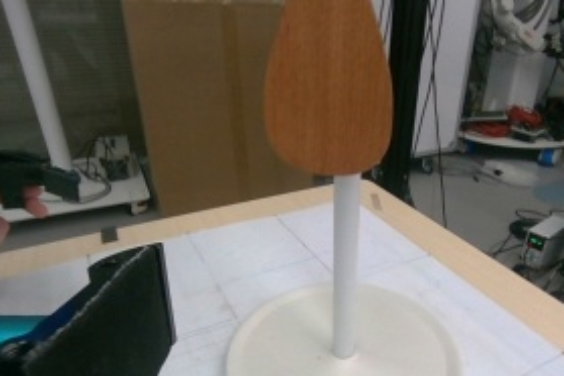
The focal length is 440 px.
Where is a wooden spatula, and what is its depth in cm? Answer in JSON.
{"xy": [328, 94], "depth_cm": 24.2}
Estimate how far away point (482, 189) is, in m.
2.420
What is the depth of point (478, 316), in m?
0.459
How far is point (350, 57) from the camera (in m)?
0.231
